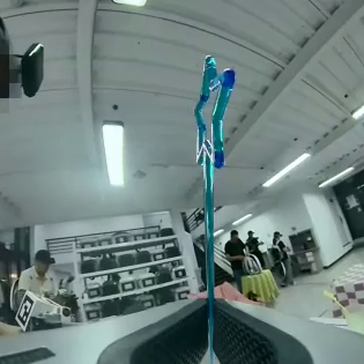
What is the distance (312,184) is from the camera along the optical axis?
4.705 m

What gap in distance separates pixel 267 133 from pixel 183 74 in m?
1.715

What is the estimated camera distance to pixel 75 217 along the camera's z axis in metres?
3.994

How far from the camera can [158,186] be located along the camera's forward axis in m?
3.654

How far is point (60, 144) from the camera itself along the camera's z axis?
2129mm

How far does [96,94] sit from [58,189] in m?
2.065

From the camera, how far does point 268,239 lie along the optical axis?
199.41 inches

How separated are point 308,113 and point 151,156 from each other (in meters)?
2.561

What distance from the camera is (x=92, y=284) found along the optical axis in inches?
102.00

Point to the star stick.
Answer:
(208, 240)

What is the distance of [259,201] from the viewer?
5.388 meters

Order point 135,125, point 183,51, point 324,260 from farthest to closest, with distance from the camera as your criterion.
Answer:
point 324,260 > point 135,125 > point 183,51

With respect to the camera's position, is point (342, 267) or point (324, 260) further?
point (324, 260)

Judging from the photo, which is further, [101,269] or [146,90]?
[101,269]

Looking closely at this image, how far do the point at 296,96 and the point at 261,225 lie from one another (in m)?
4.404

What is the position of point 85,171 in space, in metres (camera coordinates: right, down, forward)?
(-1.525, -0.193, 2.695)

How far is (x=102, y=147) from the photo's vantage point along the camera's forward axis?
2.264 m

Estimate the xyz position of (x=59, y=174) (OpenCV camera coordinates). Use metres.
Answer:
(-1.921, -0.177, 2.584)
